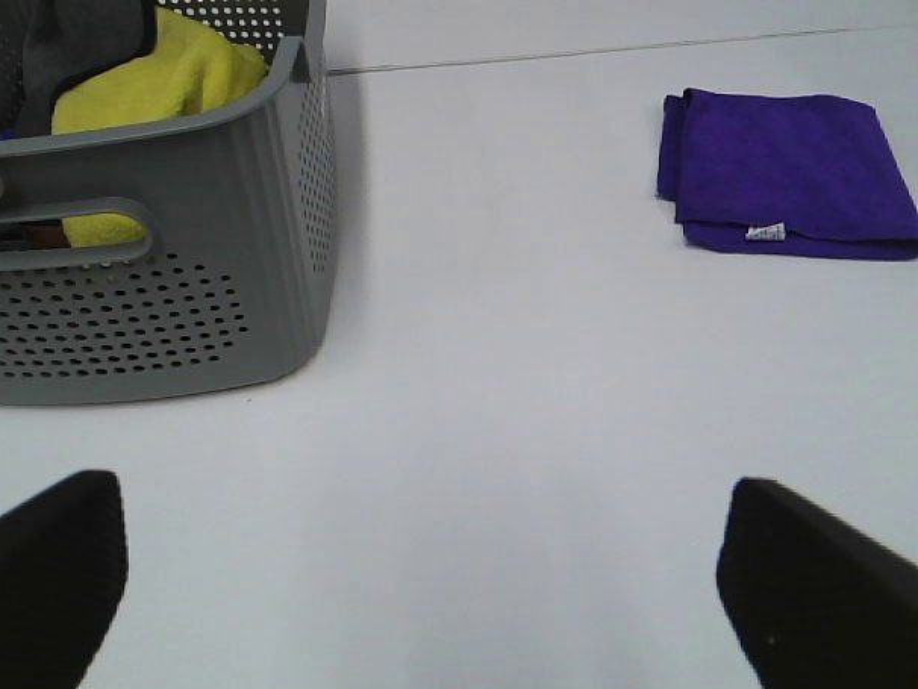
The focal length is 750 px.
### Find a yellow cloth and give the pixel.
<162, 77>

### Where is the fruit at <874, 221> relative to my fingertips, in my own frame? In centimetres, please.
Not found

